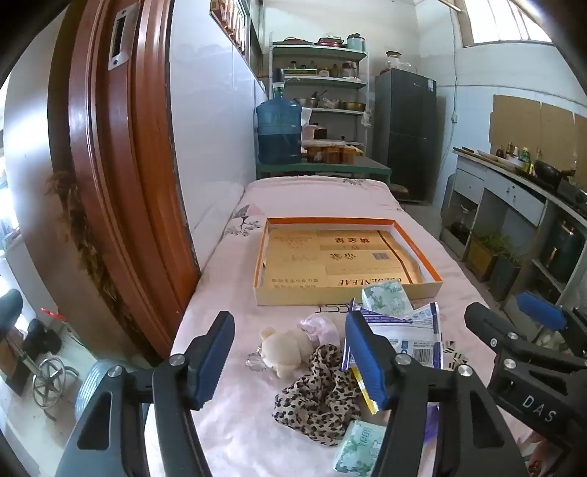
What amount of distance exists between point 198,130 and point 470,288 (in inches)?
24.36

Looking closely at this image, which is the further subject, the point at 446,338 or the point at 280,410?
the point at 446,338

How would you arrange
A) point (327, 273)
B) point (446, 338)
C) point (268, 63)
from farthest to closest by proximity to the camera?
1. point (268, 63)
2. point (327, 273)
3. point (446, 338)

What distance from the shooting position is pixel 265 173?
4.201ft

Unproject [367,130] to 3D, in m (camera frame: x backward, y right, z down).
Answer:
(-2.058, 0.820, -1.360)

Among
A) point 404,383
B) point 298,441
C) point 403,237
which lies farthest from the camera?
point 403,237

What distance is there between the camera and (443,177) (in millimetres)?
2010

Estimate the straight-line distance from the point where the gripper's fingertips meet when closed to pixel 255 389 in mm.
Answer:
141

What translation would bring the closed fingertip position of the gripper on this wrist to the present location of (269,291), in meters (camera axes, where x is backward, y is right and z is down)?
(-0.175, -0.030, 0.013)

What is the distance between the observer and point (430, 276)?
34.4 cm

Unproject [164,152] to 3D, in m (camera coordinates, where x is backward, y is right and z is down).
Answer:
(-0.255, -0.178, -0.146)

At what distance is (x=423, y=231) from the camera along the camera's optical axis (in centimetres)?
53.1

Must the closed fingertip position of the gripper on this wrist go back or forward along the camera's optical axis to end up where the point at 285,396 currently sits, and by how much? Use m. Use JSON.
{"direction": "forward", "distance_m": 0.049}

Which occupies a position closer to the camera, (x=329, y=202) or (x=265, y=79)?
(x=329, y=202)

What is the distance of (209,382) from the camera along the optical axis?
0.239ft

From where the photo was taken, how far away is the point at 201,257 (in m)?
0.41

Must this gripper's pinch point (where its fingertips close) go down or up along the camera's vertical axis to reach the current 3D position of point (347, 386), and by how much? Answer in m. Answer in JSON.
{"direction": "down", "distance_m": 0.092}

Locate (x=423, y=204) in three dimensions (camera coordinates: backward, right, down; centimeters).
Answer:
(-227.6, 155.5, -61.2)

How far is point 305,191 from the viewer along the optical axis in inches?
29.75

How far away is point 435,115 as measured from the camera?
167.4cm

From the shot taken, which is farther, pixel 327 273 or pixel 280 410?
pixel 327 273

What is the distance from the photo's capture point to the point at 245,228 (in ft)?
1.73

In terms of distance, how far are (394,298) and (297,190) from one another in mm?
594

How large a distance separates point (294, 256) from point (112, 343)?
0.52 metres

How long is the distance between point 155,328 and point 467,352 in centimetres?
51.7

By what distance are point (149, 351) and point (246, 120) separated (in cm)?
95.2

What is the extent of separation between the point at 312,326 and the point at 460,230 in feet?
5.65
